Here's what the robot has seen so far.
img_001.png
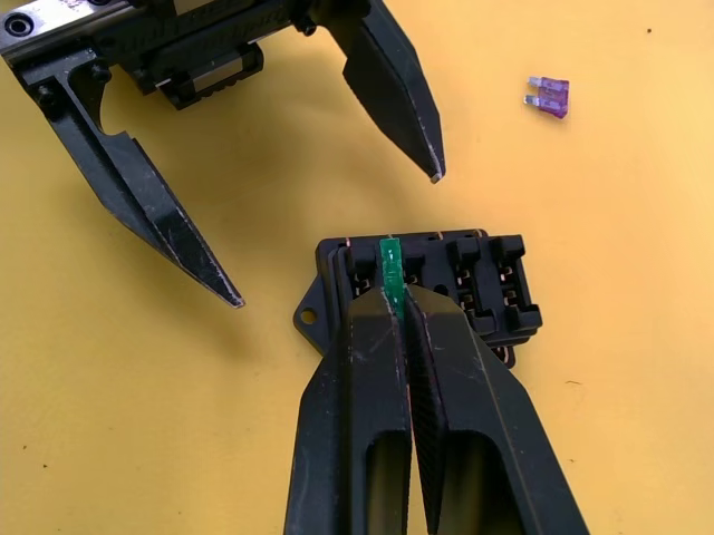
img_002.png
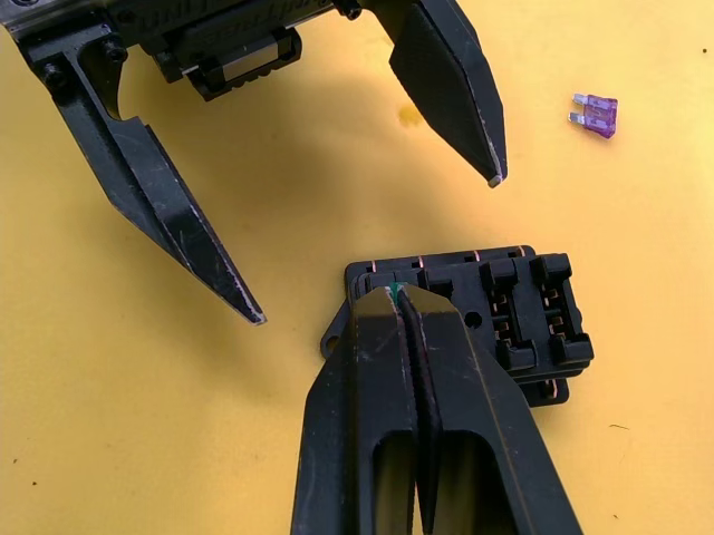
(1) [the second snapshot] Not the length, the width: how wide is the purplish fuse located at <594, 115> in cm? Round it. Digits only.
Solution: 2
